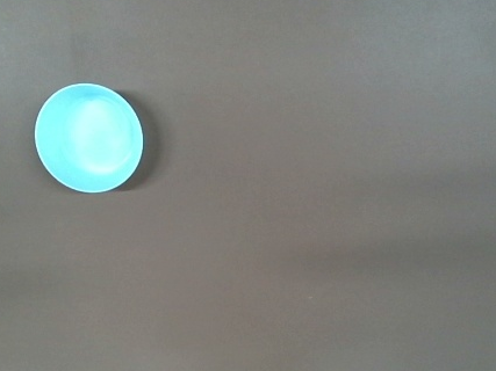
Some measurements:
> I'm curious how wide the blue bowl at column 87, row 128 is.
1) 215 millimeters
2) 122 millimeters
2) 122 millimeters
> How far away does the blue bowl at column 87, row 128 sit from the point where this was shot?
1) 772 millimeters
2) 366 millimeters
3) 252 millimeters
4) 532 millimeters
4) 532 millimeters
